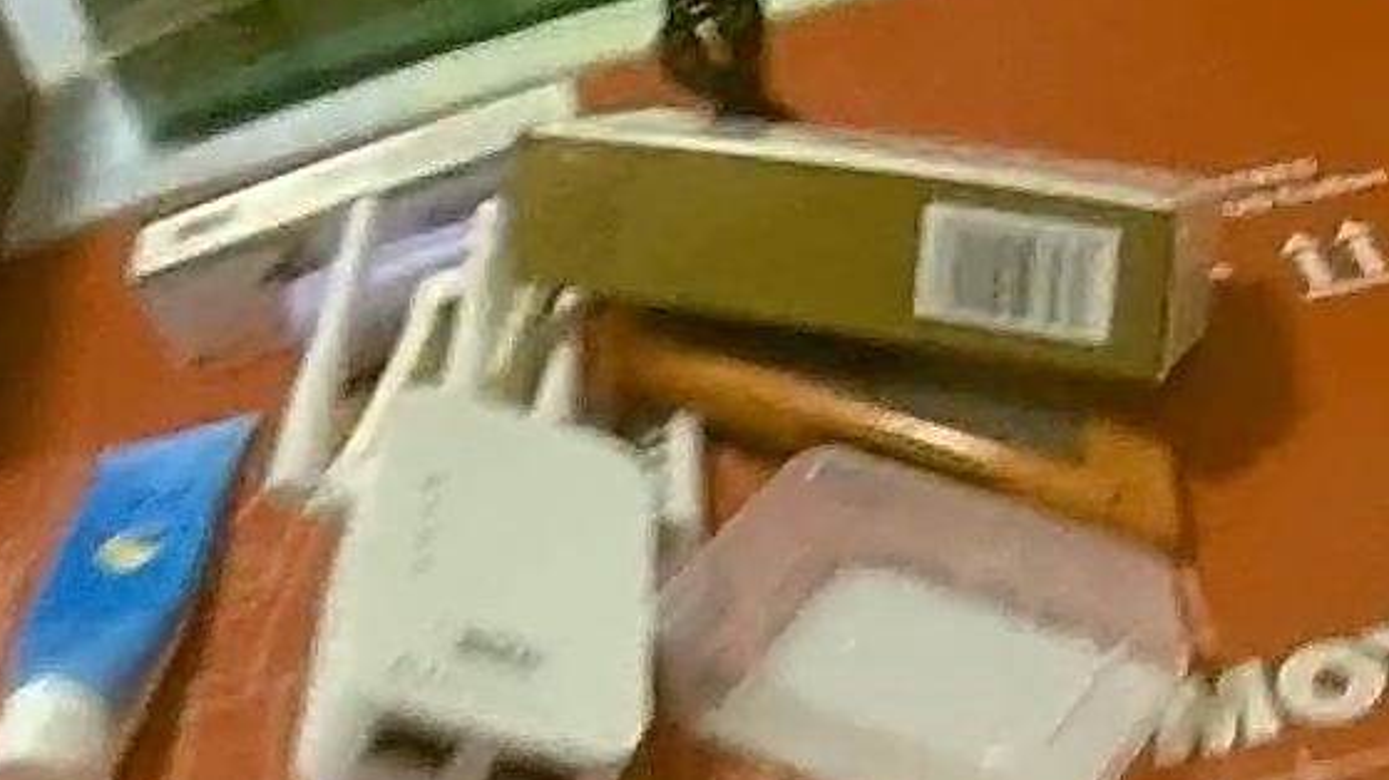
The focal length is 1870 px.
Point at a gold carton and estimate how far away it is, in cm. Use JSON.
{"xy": [856, 244], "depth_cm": 36.7}
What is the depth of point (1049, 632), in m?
0.332
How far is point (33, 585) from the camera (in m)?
0.449
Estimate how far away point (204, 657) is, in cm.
41.1
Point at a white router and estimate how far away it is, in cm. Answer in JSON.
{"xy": [470, 662], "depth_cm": 32.0}
